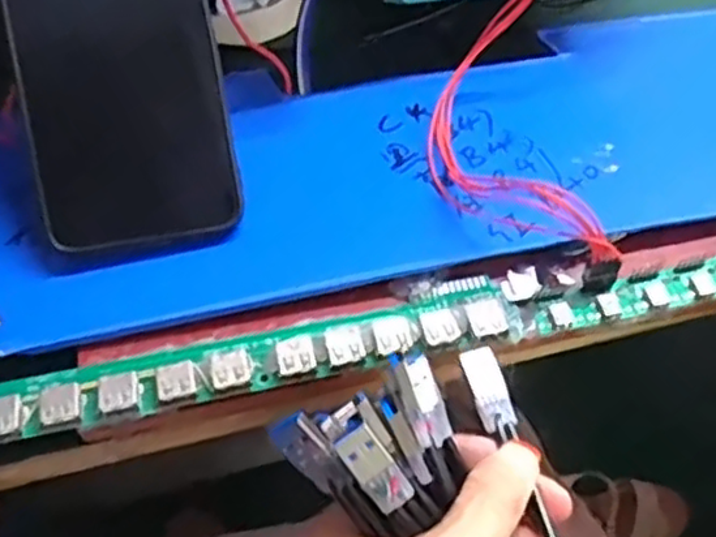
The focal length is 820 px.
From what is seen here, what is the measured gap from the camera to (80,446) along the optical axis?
29.7 cm

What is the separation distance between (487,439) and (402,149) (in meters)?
0.146

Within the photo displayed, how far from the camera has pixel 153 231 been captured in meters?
0.336

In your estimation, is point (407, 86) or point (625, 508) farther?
point (625, 508)

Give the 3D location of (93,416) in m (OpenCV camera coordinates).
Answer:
(-0.092, 0.052, 0.290)

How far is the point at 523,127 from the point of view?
373mm

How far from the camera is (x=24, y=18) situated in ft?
1.047

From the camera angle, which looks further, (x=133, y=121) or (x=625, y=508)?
(x=625, y=508)

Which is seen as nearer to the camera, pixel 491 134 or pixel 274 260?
pixel 274 260

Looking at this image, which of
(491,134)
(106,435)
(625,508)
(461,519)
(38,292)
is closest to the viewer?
(461,519)

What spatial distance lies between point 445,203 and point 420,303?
0.156ft

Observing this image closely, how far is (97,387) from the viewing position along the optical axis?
0.966ft

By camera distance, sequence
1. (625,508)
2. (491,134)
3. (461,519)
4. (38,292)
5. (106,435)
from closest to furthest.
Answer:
(461,519)
(106,435)
(38,292)
(491,134)
(625,508)

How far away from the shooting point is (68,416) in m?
0.287

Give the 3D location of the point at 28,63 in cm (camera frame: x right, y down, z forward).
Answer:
(-12.6, -7.9, 32.1)

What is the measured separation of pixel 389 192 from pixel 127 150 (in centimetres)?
10.8

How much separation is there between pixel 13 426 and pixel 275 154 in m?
0.157

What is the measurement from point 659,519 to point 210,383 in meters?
0.850

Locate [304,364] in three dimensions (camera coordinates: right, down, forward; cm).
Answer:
(-1.9, 3.5, 29.7)

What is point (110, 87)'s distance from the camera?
328 millimetres

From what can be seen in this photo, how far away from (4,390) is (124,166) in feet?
0.316

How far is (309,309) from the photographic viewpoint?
0.322 m

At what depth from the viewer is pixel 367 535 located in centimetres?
25.2
